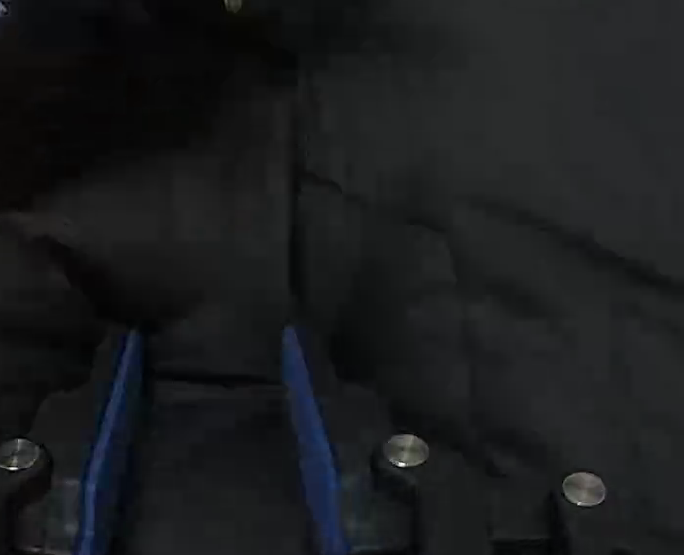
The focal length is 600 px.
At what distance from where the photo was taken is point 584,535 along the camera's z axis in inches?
2.87

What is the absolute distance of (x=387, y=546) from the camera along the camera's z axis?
74 millimetres

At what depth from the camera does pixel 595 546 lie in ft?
0.233

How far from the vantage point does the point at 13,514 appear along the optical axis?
2.62 inches

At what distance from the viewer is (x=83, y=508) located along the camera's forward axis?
2.83 inches

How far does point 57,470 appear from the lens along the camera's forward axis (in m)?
0.077

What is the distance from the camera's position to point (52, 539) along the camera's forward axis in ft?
0.217
